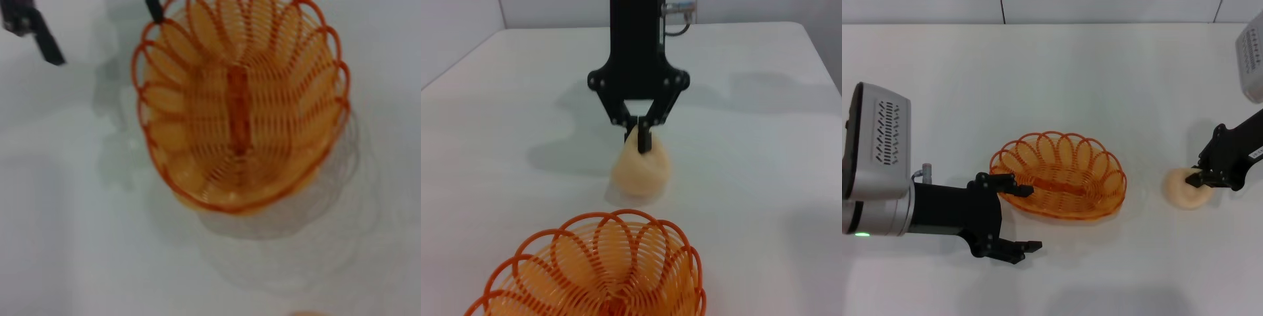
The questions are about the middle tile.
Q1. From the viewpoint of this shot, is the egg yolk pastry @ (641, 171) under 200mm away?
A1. no

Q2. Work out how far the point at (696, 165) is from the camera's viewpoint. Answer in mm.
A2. About 421mm from the camera.

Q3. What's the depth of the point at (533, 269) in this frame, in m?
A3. Depth: 0.273m.

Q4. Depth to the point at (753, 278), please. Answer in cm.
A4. Approximately 30.4cm.

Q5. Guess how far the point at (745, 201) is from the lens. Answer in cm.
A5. The depth is 37.2cm.

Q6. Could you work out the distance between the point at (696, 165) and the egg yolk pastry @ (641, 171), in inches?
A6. Estimated: 3.0in.

